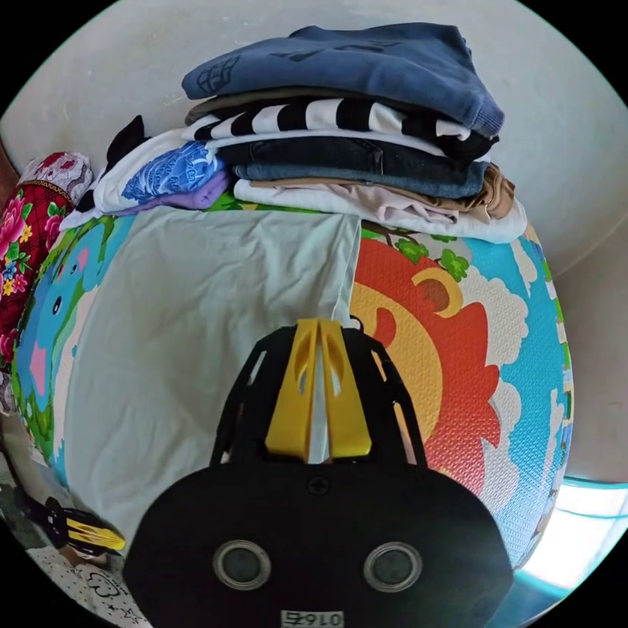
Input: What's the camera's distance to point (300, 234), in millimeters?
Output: Approx. 348 mm
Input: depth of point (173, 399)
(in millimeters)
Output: Approx. 250 mm
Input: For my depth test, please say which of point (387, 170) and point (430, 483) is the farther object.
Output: Point (387, 170)
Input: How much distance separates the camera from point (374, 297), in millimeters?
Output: Approx. 304 mm
